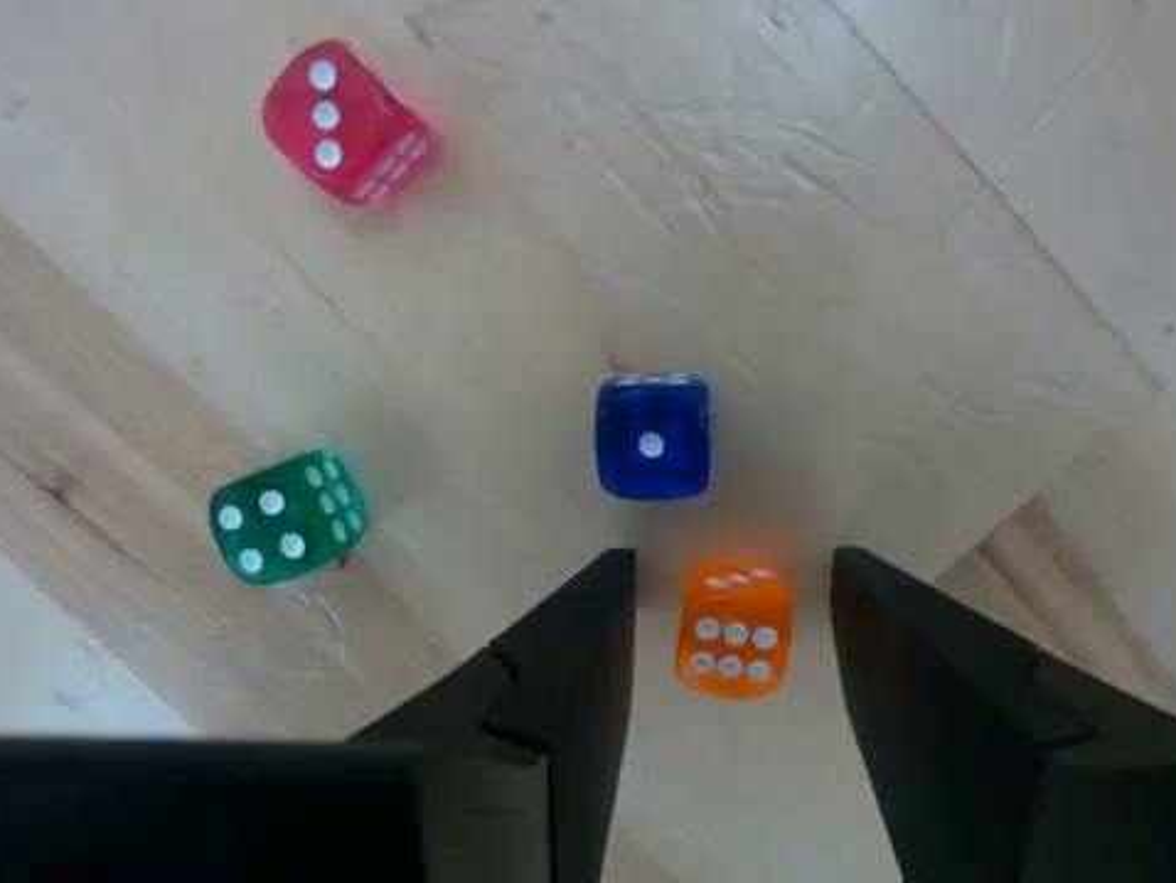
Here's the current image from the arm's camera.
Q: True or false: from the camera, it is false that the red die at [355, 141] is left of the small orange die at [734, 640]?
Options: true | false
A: false
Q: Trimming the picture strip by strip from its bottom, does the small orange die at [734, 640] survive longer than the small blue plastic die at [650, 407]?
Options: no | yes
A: no
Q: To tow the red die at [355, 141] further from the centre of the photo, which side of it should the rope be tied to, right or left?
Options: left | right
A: left
